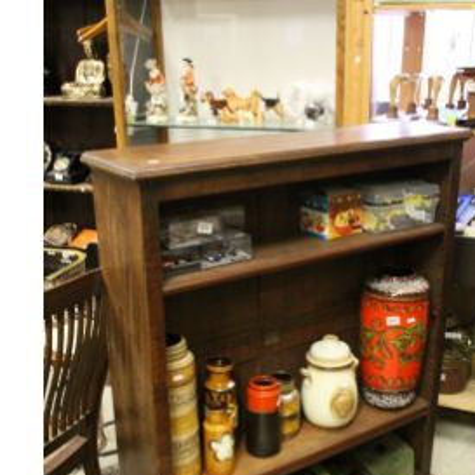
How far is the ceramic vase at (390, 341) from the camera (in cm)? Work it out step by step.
Edge pixels: (394, 272), (394, 409)
Physical span ≈ 37.7 cm
Apparent span = 409 - 272 = 137 px
Focal length ≈ 700 px
Distance from the camera = focal length * physical span / apparent span = 700 * 37.7 / 137 = 192.6 cm
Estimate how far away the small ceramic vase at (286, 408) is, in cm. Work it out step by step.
Edge pixels: (283, 370), (294, 436)
Physical span ≈ 17.8 cm
Apparent span = sqrt((294 - 283)^2 + (436 - 370)^2) = 67 px
Distance from the camera = focal length * physical span / apparent span = 700 * 17.8 / 67 = 186.0 cm
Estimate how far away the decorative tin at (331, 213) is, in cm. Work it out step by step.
Edge pixels: (299, 213), (362, 213)
Physical span ≈ 15.9 cm
Apparent span = 362 - 299 = 63 px
Distance from the camera = focal length * physical span / apparent span = 700 * 15.9 / 63 = 176.7 cm
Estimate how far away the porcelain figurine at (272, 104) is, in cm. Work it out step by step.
Edge pixels: (257, 92), (283, 120)
Physical span ≈ 14.5 cm
Apparent span = sqrt((283 - 257)^2 + (120 - 92)^2) = 38 px
Distance from the camera = focal length * physical span / apparent span = 700 * 14.5 / 38 = 267.1 cm
